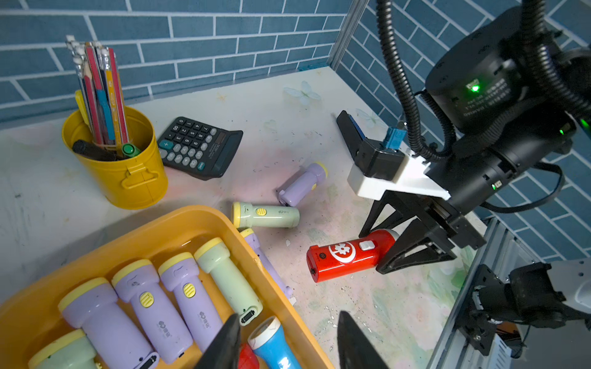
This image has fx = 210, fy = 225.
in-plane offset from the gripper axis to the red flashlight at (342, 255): 6.0 cm to the right / 7.2 cm down
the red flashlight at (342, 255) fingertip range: 15.0 cm
